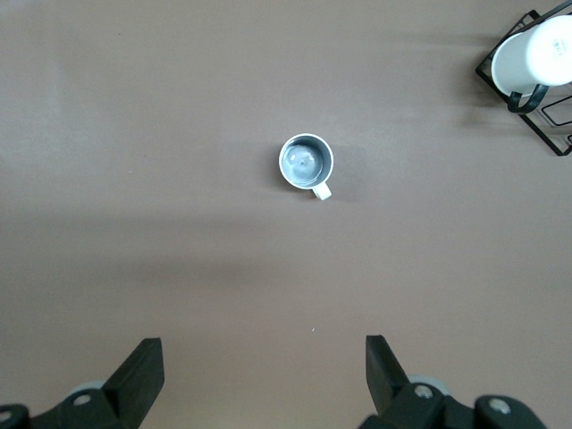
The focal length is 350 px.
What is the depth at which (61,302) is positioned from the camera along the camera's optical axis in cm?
63.7

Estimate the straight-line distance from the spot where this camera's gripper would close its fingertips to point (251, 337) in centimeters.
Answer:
51.8

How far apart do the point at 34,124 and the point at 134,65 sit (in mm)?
204

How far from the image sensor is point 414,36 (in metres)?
0.585

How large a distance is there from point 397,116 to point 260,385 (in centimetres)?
56.0

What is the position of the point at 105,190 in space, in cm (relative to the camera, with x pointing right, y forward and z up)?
(-32.6, 61.2, 4.5)

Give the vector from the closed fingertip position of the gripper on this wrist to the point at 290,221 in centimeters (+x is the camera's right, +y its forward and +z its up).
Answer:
(1.6, 46.0, 5.0)

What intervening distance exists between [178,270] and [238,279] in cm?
11.1

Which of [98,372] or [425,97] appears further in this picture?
[98,372]

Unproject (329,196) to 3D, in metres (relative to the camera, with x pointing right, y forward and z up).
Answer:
(0.073, 0.617, 0.035)

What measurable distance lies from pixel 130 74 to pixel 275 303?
47.7cm

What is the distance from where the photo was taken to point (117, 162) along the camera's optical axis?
1.990 ft

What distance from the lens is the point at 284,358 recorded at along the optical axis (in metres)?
0.656

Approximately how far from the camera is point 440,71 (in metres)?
0.593

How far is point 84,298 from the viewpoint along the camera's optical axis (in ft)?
2.089

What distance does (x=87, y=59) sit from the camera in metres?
0.584

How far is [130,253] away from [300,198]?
1.064ft

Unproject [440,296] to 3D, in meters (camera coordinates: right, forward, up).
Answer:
(0.284, 0.644, -0.150)

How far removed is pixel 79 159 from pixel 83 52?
182mm

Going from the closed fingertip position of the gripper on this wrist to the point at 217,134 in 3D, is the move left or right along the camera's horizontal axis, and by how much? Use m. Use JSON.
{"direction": "left", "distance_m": 0.112}

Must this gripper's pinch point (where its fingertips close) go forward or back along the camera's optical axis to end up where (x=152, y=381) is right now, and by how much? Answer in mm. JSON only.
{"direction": "back", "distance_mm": 25}

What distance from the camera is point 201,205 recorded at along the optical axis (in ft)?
2.027

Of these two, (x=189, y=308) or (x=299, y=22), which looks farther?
(x=189, y=308)

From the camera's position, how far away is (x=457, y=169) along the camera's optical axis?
615 millimetres

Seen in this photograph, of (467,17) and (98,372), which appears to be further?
(98,372)
